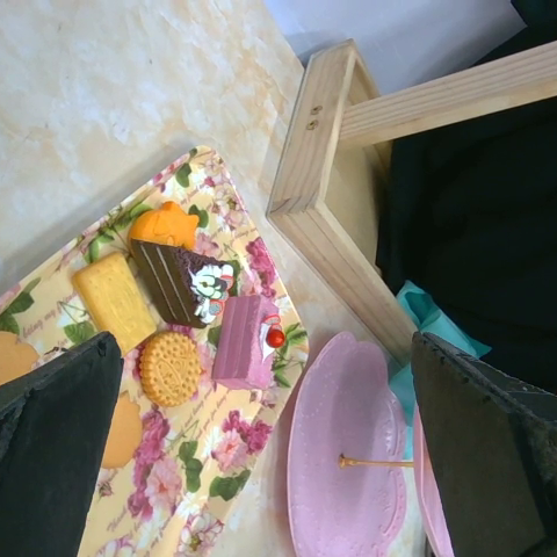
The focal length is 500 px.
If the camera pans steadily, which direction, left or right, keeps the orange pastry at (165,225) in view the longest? Left.
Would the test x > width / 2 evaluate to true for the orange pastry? No.
